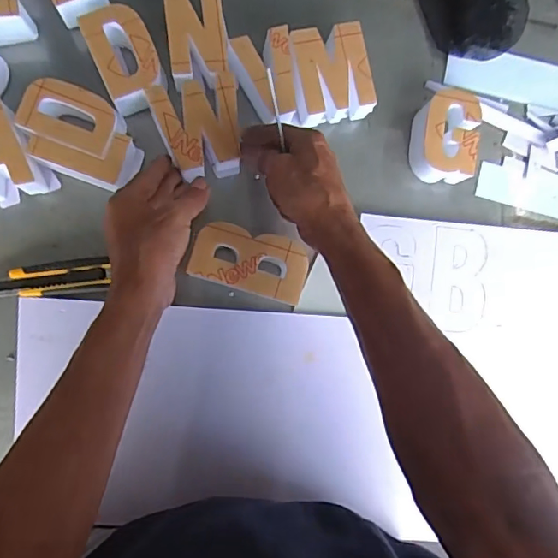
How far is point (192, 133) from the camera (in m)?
0.481
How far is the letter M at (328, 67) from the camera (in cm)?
52.3
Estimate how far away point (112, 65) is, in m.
0.477
